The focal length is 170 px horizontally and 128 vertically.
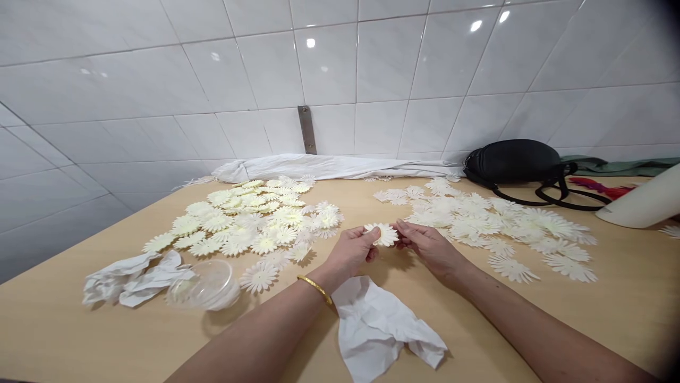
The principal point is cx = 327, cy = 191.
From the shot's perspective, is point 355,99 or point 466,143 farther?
point 466,143

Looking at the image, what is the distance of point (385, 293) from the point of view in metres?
0.234

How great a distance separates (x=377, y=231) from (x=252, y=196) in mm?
377

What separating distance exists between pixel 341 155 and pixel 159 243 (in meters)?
0.569

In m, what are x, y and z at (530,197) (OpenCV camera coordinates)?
(0.543, 0.020, 0.446)

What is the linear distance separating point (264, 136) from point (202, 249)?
479mm

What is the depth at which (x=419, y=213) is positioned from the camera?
0.396m

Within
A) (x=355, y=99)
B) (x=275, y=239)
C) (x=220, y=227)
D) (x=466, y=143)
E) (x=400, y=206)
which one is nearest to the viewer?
(x=275, y=239)

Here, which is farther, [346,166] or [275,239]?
[346,166]

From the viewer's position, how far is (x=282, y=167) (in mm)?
581

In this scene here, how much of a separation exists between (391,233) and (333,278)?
0.401 ft

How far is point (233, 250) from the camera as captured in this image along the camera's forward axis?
322 millimetres

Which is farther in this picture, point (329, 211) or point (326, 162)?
point (326, 162)

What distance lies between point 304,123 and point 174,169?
64.6 cm

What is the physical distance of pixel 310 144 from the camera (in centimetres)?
57.5

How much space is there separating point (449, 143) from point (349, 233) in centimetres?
56.1

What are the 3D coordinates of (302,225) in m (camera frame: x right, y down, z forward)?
(-0.057, 0.099, 0.371)

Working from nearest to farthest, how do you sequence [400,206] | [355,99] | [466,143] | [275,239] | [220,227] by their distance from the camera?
[275,239], [220,227], [400,206], [355,99], [466,143]

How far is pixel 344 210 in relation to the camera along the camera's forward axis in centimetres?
42.7

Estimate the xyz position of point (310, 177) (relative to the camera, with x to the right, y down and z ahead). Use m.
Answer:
(-0.063, -0.069, 0.584)

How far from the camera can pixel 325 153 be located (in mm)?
595

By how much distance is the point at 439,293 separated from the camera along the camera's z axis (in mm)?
242

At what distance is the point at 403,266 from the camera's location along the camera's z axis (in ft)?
0.927
